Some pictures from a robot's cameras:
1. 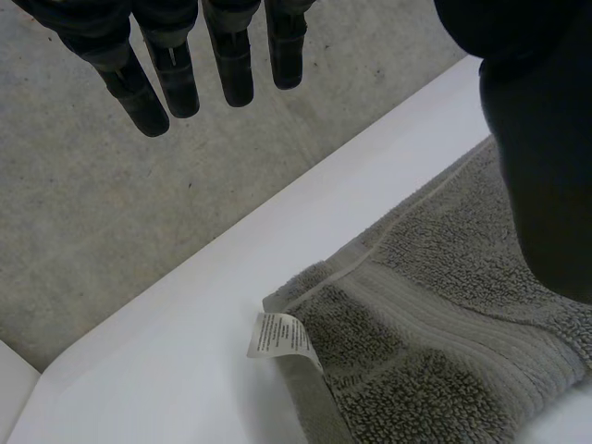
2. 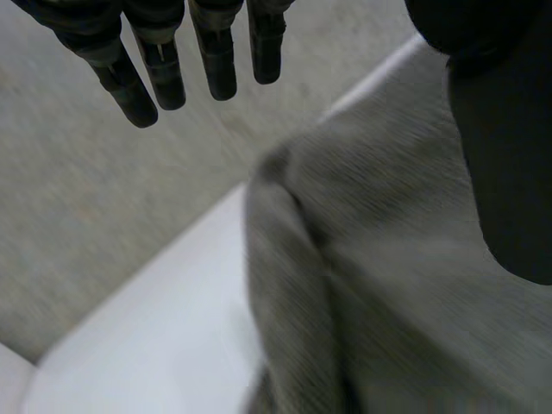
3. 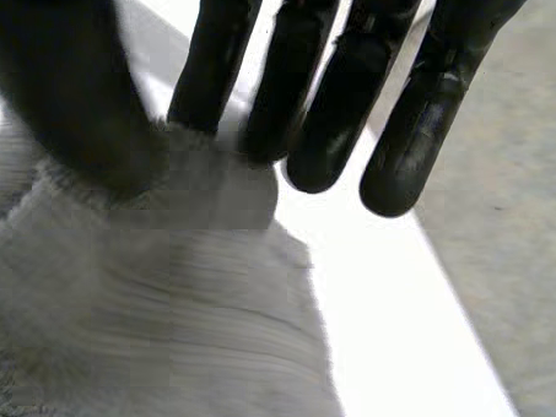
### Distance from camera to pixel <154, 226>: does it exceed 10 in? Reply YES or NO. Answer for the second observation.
YES

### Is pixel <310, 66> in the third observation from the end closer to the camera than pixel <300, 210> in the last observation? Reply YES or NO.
NO

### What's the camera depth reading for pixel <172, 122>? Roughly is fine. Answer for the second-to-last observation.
26 in

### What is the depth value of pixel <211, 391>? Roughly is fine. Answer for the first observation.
11 in

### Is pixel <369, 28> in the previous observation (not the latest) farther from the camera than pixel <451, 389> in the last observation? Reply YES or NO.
YES

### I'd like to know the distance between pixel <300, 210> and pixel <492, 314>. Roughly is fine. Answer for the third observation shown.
13 in

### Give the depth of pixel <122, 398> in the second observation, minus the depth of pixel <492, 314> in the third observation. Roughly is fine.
-9 in

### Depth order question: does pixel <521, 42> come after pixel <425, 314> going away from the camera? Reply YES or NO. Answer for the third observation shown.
YES

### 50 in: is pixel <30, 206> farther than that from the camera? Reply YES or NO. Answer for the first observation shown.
NO

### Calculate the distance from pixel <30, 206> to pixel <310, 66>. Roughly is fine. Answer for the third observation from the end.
20 in

